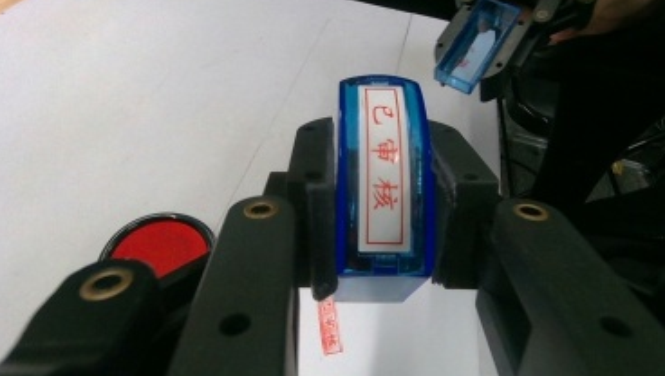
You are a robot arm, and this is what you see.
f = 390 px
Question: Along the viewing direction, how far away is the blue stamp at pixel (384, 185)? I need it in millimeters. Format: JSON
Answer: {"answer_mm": 97}

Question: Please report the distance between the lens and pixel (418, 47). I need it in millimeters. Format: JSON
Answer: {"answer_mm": 439}

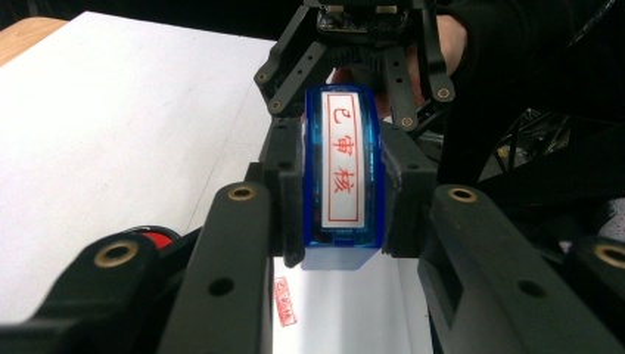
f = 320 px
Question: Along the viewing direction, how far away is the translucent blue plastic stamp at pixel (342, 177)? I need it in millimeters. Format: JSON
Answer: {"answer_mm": 98}

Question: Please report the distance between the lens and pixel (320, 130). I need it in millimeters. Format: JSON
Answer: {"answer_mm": 103}

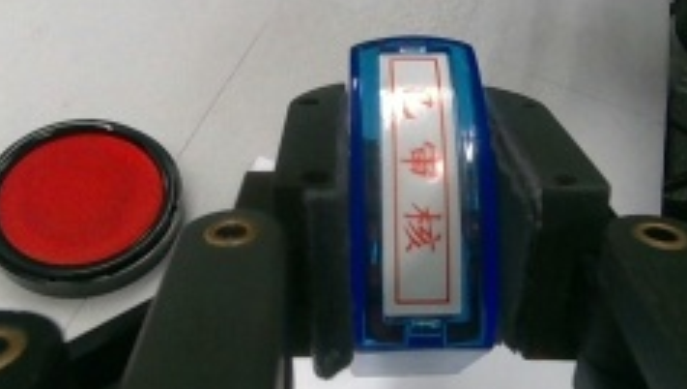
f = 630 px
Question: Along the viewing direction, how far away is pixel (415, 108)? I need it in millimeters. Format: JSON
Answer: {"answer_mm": 102}

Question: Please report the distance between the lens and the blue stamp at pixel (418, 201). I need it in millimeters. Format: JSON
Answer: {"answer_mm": 98}

